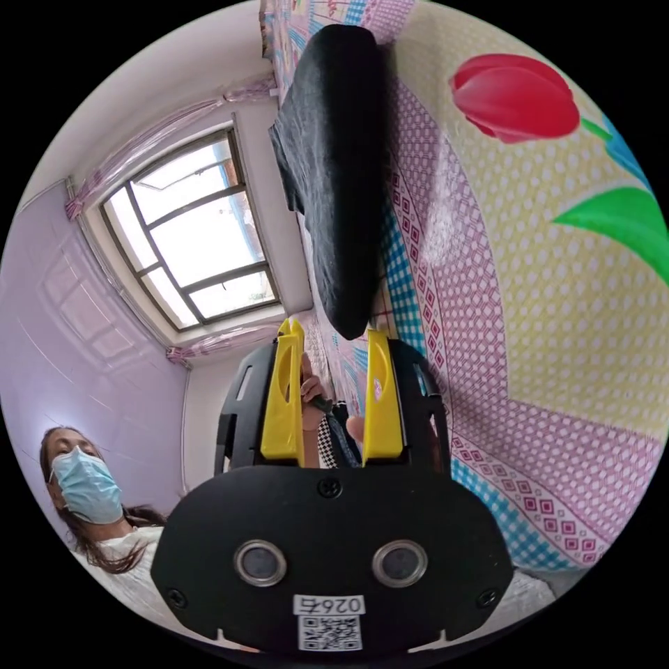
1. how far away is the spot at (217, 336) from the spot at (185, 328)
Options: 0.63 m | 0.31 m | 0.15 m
0.63 m
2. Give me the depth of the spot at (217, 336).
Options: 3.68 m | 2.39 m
2.39 m
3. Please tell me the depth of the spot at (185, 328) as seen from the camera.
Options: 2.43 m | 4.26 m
2.43 m
